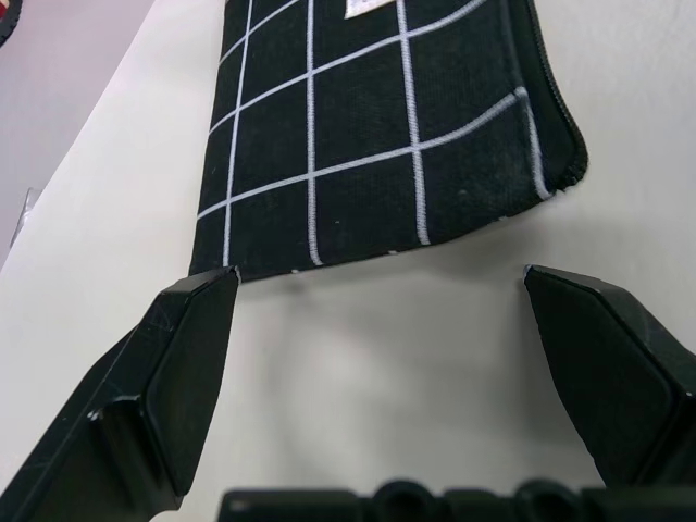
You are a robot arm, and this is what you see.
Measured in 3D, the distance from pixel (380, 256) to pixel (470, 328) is 3.0 cm.
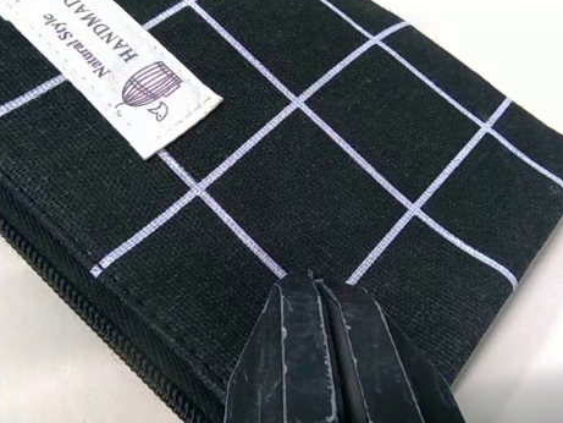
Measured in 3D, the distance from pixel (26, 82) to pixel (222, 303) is 7.0 cm.
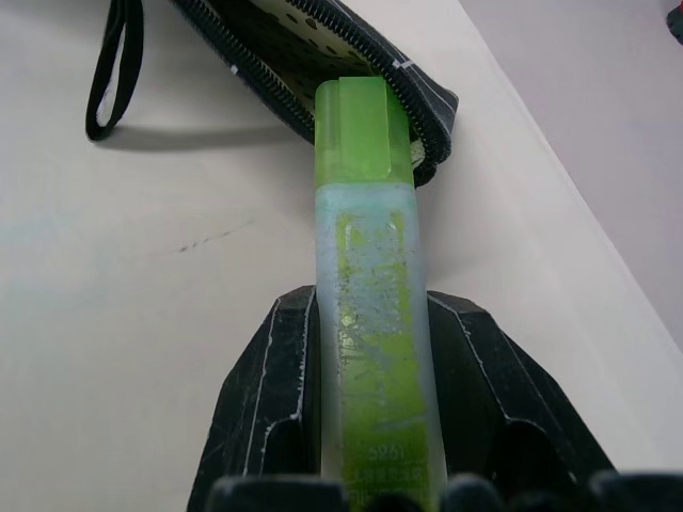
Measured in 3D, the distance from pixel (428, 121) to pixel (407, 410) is 6.8 cm.
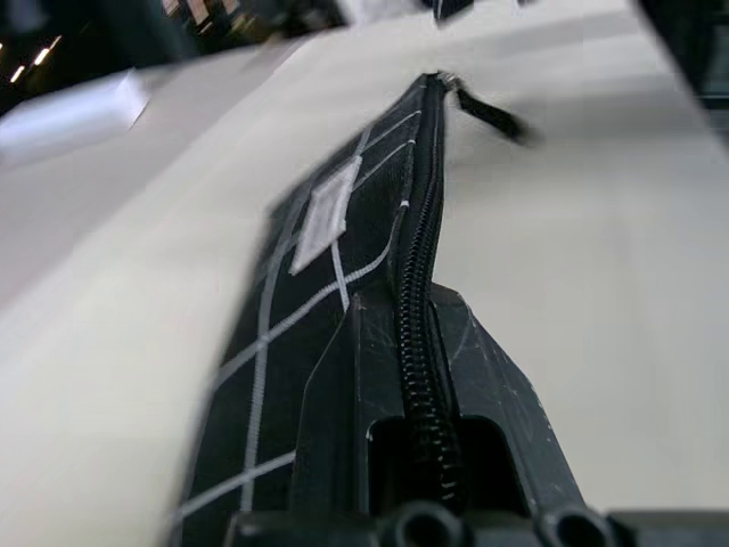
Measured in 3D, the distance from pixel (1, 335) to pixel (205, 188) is 16.6 cm.
